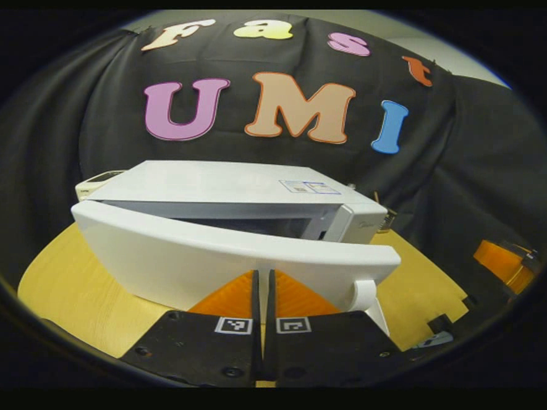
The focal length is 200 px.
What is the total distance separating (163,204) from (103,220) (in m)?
0.073

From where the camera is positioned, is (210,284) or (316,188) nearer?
(210,284)

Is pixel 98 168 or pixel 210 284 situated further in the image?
pixel 98 168

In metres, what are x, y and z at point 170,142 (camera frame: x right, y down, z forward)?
(-0.347, -0.242, 0.573)

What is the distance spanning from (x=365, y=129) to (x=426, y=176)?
361 millimetres

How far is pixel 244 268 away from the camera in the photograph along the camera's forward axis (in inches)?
5.84

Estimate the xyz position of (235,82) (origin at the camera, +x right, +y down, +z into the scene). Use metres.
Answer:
(-0.114, -0.439, 0.501)

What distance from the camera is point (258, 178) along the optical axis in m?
0.312

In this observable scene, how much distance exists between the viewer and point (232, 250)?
141 mm

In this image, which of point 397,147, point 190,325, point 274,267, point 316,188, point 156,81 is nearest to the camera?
point 190,325

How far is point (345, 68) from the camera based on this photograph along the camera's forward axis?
51.2 centimetres

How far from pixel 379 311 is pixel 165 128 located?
79.5cm

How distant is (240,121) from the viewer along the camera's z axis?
56.4cm

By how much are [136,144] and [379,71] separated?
939 mm

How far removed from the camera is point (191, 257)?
0.147 metres

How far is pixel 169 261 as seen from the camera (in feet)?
0.501

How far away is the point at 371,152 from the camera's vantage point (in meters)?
0.652

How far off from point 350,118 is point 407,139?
10.34 inches

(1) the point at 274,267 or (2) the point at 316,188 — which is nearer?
(1) the point at 274,267

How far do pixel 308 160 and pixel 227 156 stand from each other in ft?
0.897

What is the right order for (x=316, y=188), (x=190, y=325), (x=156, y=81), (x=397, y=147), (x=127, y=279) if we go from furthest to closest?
(x=397, y=147) → (x=156, y=81) → (x=316, y=188) → (x=127, y=279) → (x=190, y=325)

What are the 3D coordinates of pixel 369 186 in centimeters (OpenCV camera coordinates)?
(38.8, -8.1, 72.3)

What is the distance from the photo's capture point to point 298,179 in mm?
329
